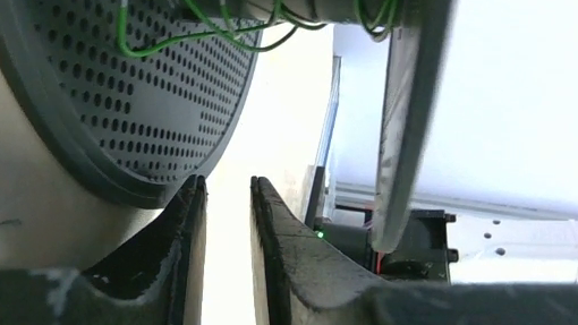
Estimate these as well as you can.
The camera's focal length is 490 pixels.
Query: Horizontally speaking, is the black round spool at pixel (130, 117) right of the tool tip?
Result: no
